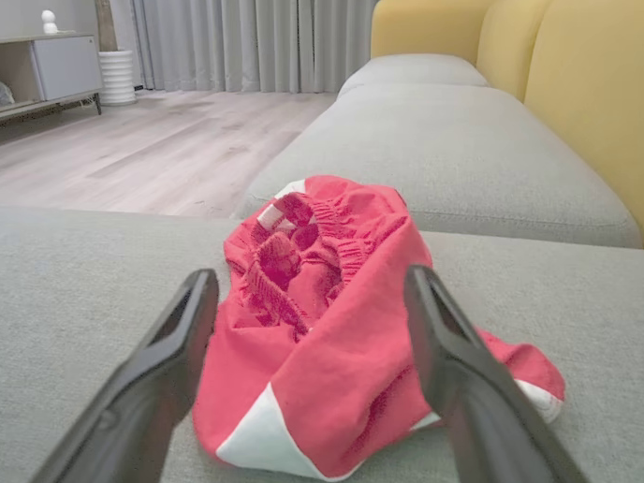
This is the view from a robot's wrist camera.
At what distance from the camera does the spot at pixel (574, 77) appear (cm)?

Approximately 103.4 centimetres.

Is the spot at pixel (448, 167) in excess of 120 centimetres from the lens? Write 1 for yes and 0 for no.

0

How far away from the viewer does the spot at pixel (500, 256) sit (cm)?

Approximately 40.8 centimetres.

Tell me the distance from the viewpoint to the spot at pixel (269, 273). (Unit: cm)

Approximately 29.6 centimetres.

The spot at pixel (575, 102): how much farther than the spot at pixel (70, 342) (cm)?

Approximately 71.8 centimetres.

